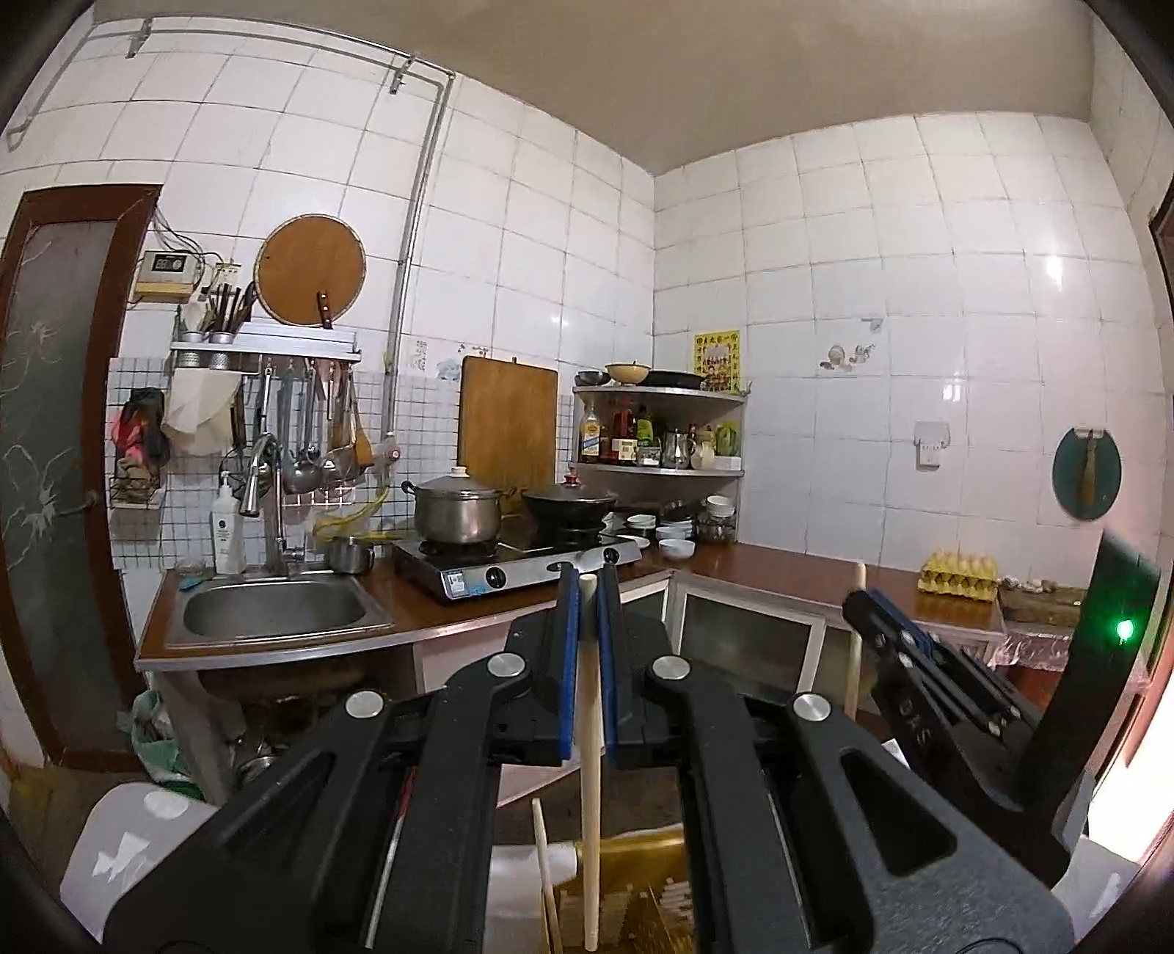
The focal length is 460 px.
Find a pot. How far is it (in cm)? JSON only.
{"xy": [458, 511], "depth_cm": 114.8}
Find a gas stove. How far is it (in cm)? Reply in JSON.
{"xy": [527, 555], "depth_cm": 121.8}
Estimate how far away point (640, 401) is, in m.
1.92
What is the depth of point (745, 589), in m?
1.29
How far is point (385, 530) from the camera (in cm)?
136.0
